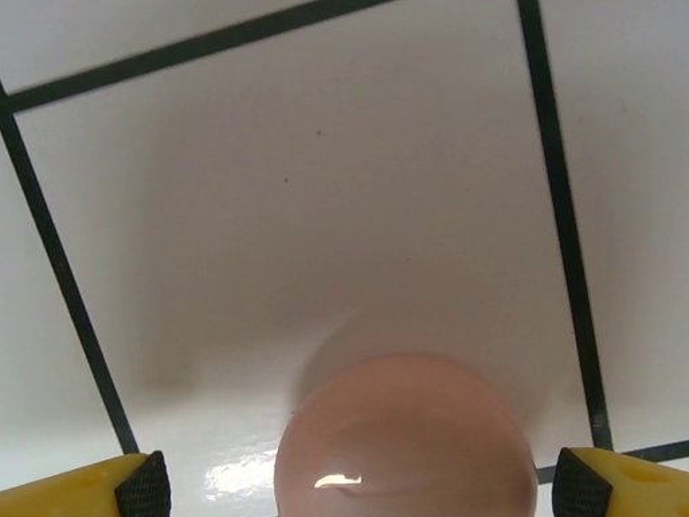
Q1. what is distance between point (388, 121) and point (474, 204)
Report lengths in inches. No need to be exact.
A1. 1 inch

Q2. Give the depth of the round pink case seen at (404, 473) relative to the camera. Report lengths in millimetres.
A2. 97 millimetres

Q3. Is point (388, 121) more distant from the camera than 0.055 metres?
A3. Yes

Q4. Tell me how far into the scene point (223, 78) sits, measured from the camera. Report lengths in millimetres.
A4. 100 millimetres

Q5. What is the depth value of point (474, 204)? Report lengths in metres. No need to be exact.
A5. 0.10 metres

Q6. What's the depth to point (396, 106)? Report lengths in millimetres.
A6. 98 millimetres

